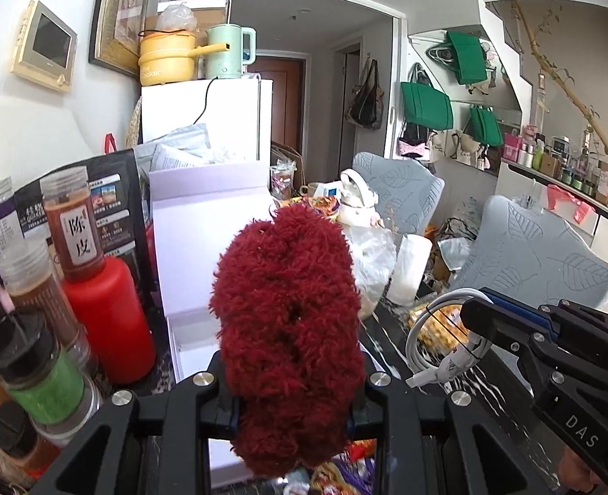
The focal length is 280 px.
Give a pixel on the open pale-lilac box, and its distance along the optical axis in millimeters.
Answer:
(201, 240), 414 millimeters

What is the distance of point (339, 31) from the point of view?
213.1 cm

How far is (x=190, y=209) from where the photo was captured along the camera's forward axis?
44.1 cm

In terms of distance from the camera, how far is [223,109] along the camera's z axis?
90.3 centimetres

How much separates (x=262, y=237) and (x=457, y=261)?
1904 mm

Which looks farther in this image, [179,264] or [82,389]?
[179,264]

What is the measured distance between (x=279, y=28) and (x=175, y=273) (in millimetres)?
2922

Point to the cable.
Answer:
[412, 344]

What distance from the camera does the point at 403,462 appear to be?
46 mm

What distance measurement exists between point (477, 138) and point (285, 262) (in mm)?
2618

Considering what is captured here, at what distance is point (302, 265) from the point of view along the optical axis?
8.2 centimetres

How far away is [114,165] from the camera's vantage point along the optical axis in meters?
0.31

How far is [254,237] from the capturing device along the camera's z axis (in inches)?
3.67

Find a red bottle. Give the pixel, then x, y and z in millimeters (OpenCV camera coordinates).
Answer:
[112,316], at (-209, 74, 239)

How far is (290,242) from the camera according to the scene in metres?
0.09

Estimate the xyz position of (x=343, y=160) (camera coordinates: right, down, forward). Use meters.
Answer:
(0.469, -1.011, 3.069)

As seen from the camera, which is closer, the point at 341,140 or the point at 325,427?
the point at 325,427

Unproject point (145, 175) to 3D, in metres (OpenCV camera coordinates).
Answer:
(-0.376, -0.176, 0.562)

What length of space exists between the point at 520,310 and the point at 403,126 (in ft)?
6.78

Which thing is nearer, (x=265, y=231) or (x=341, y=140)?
(x=265, y=231)
